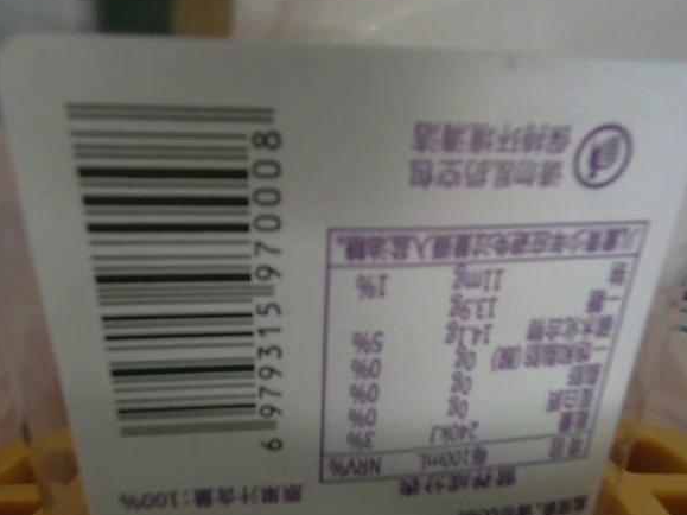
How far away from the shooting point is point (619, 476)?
5.9 cm

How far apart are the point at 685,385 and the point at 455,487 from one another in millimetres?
643

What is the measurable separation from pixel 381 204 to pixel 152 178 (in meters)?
0.02

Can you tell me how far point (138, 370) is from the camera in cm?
4.3

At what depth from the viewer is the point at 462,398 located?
4.8 cm

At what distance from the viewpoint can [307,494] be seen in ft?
0.16

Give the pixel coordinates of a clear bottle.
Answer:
(349, 285)

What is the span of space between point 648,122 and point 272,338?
0.130 feet

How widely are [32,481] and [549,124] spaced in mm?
77

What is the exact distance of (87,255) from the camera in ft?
0.13

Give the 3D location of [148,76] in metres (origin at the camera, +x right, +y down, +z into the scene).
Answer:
(-0.015, -0.014, 0.036)

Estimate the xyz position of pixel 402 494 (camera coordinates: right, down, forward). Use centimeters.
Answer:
(0.6, 2.6, 5.1)

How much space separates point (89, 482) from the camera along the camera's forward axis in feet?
0.15

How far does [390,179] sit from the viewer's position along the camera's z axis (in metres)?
0.04

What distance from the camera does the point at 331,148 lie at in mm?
39
